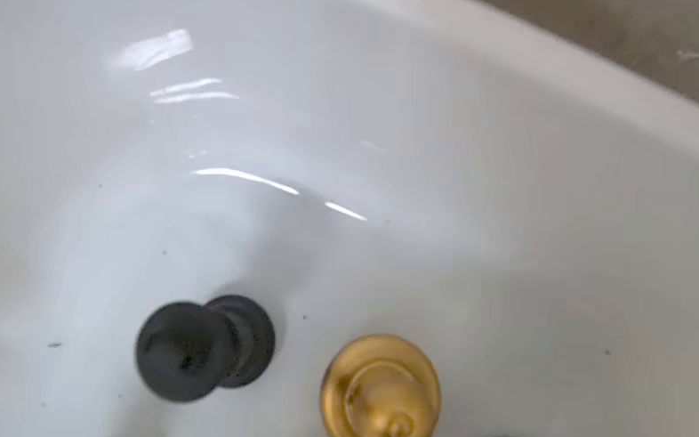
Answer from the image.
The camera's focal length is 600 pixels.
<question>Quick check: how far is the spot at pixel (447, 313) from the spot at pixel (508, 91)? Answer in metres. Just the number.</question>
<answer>0.062</answer>
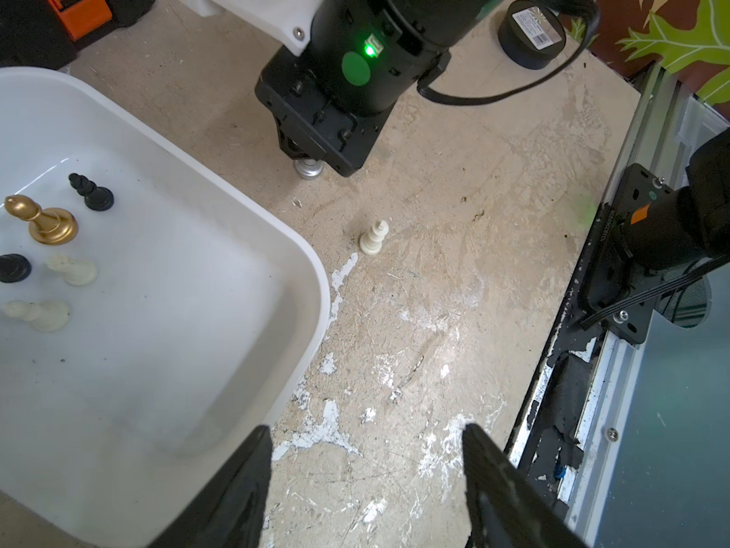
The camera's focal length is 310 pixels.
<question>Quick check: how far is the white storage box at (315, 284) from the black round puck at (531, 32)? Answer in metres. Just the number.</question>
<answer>0.398</answer>
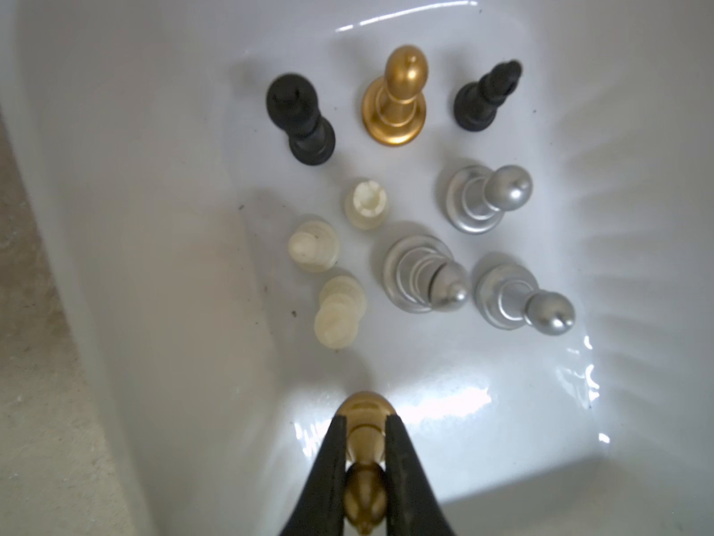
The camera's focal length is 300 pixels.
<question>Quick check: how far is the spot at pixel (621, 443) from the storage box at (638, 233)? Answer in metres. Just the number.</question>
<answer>0.087</answer>
